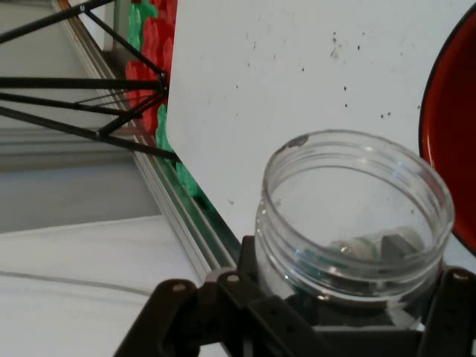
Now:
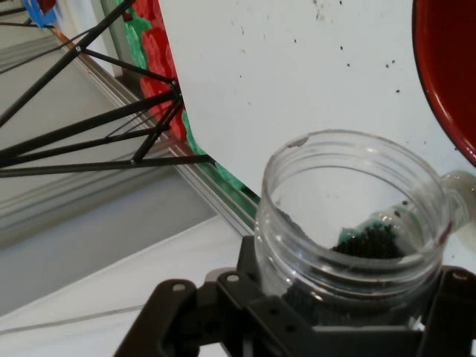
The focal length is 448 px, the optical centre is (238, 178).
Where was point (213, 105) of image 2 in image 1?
[198, 106]
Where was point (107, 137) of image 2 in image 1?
[77, 103]
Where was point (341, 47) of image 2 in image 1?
[345, 88]
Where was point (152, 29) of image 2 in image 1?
[157, 18]
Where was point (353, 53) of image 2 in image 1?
[355, 96]
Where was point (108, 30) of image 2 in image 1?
[113, 3]
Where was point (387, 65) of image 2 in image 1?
[382, 115]
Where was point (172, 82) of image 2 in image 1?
[161, 74]
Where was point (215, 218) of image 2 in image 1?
[159, 217]
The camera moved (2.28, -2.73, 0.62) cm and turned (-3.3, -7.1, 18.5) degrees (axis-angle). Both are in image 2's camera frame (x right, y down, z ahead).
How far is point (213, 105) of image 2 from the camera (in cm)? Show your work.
In image 1: (198, 106)
Lens distortion: small
Without the rotation = (198, 106) rotated by (3.3, 7.1, -18.5) degrees = (228, 88)
Parallax in y = 88 - 105 = -17 px
Pixels from centre = 88 - 178 = -90 px
Depth = (focal length · move down - pixels from centre · move ahead) / parallax = (448 · (-2.73) - (-90) · 0.62) / (-17) = (-1223.04 - (-55.8)) / (-17) = -1167.24 / (-17) = 68.7 cm
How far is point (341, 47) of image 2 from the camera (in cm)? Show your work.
In image 1: (345, 88)
Lens distortion: small
Without the rotation = (345, 88) rotated by (3.3, 7.1, -18.5) degrees = (366, 18)
Parallax in y = 18 - 47 = -29 px
Pixels from centre = 18 - 178 = -160 px
Depth = (focal length · move down - pixels from centre · move ahead) / parallax = (448 · (-2.73) - (-160) · 0.62) / (-29) = (-1223.04 - (-99.2)) / (-29) = -1123.84 / (-29) = 38.8 cm
